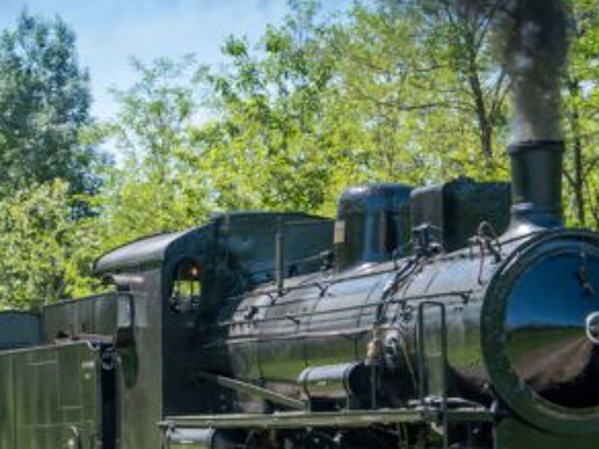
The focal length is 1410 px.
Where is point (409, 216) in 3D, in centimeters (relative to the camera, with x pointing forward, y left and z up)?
(1205, -93, 7)

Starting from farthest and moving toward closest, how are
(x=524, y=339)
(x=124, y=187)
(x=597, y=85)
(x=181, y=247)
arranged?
(x=124, y=187)
(x=597, y=85)
(x=181, y=247)
(x=524, y=339)

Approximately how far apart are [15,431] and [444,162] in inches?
424

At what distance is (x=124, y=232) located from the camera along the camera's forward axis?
27.6 meters

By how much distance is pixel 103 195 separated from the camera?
29.4m

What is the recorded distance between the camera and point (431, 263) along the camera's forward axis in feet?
35.7

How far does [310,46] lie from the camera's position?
80.4 ft

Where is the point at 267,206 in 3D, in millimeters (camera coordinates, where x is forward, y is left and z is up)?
(24003, 546, 310)

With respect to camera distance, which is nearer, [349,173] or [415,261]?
[415,261]

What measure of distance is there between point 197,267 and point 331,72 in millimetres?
11477

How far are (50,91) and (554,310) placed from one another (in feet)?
170

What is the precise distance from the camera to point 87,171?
57387mm

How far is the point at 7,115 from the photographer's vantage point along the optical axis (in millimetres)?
58410

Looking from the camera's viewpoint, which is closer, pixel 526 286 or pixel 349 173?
pixel 526 286

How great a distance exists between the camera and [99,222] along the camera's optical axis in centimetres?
2905

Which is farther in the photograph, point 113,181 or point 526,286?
point 113,181

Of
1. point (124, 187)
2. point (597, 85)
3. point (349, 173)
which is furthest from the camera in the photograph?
point (124, 187)

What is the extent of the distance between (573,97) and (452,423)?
9789 millimetres

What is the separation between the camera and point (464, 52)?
1937 centimetres

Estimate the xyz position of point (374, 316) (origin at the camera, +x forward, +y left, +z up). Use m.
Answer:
(10.87, -0.57, -0.71)

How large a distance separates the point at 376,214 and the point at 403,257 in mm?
763

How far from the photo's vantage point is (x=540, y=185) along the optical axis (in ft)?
34.9

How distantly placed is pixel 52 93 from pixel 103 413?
47.4 m
